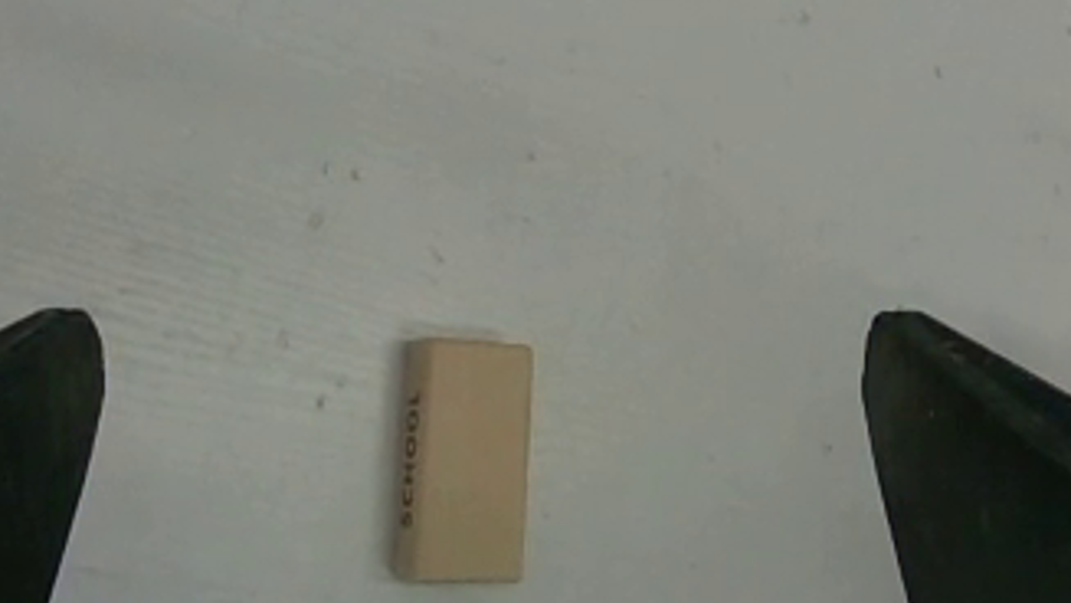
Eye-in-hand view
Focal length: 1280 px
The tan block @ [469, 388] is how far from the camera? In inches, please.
12.6 inches, roughly.
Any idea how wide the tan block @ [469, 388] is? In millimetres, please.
Something like 31 millimetres.
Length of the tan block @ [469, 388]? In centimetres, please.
About 5.8 centimetres, I think.
